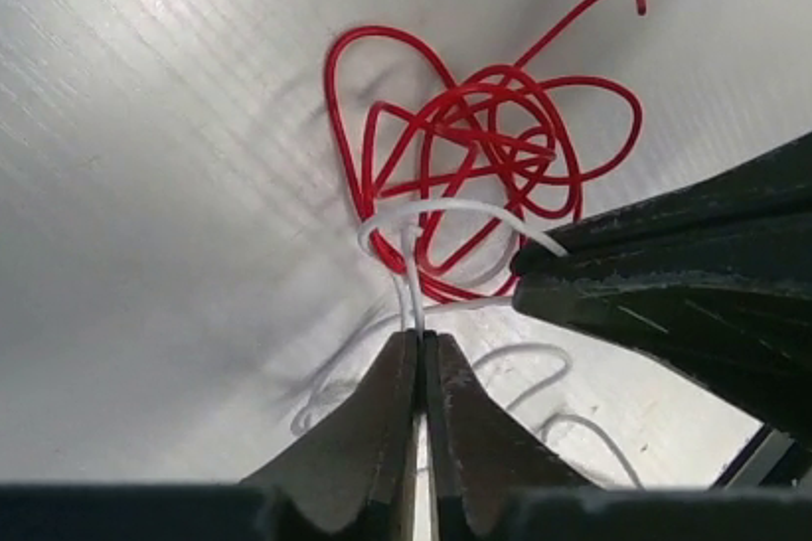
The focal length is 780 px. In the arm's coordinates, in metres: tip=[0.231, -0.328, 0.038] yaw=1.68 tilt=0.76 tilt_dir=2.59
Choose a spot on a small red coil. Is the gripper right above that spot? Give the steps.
Small red coil: at (461, 115)
Going straight down, the gripper lands at: (361, 306)
Gap right in the image: about 0.023 m
Gap up in the image: about 0.041 m
Image right, in the arm's axes = (cos(yaw), sin(yaw)) = (cos(1.68), sin(1.68)) = (-0.109, 0.994)
Image up, in the arm's axes = (-sin(yaw), cos(yaw)) = (-0.994, -0.109)
Move = gap right * image right + gap up * image up = 0.023 * (-0.109, 0.994) + 0.041 * (-0.994, -0.109) = (-0.043, 0.018) m
New position = tip + move = (0.231, -0.328) + (-0.043, 0.018) = (0.188, -0.310) m
Length of the move = sqrt((-0.043)^2 + 0.018^2) = 0.047 m
Lined up (within 0.02 m)? 0.047 >= 0.02, so no
